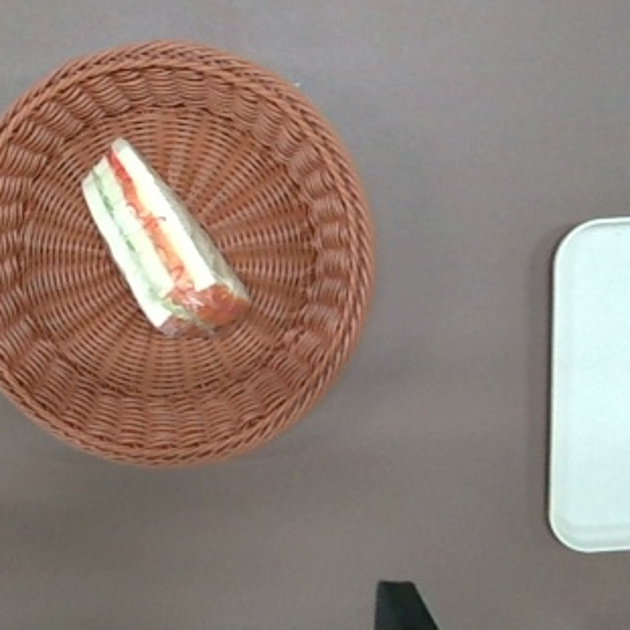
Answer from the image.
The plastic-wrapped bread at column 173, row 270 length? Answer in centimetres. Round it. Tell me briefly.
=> 14 centimetres, roughly.
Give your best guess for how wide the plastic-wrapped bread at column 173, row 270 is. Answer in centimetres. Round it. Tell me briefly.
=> 6 centimetres wide.
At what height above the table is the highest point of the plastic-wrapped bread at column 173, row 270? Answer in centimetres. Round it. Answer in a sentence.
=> Its top is 13 centimetres up.
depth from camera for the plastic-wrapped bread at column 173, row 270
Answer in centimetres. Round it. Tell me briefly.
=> About 48 centimetres.
